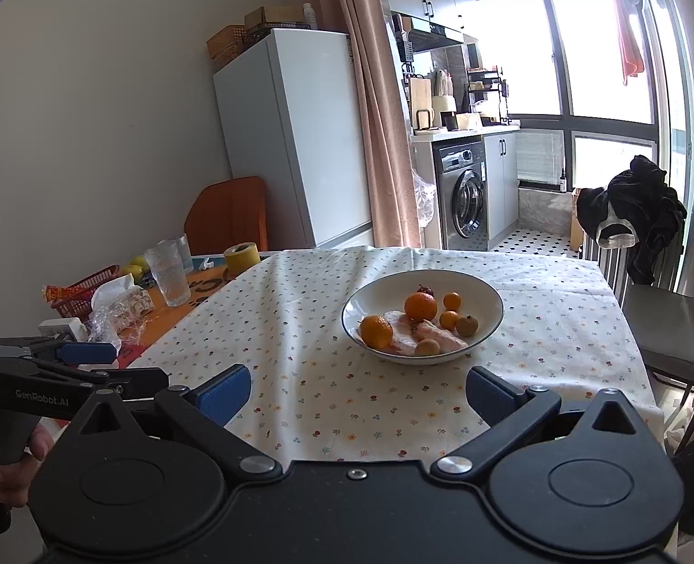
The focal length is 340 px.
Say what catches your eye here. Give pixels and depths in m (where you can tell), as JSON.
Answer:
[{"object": "bowl", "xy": [491, 296], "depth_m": 0.405}, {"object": "grey chair", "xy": [667, 323]}]

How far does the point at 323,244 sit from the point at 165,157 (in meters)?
0.81

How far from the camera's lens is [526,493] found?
4.3 cm

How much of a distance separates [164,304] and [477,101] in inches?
110.76

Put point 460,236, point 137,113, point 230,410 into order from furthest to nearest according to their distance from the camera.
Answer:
point 460,236, point 137,113, point 230,410

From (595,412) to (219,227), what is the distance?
4.640ft

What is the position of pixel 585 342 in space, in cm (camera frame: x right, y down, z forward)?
(28.8, 7.2, 32.8)

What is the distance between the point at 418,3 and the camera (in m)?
1.50

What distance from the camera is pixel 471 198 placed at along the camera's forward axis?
1.94 m

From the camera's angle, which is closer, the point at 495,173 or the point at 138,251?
the point at 138,251

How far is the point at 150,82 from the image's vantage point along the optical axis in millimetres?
1080

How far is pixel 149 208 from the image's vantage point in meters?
1.24

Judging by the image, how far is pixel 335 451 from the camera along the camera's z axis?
0.917ft

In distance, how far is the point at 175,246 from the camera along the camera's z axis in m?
0.61

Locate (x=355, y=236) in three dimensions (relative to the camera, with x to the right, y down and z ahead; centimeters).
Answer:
(3.4, -19.0, 137.9)

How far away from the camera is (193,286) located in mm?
713

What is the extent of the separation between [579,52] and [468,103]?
3.668 ft

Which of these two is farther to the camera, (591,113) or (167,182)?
(591,113)
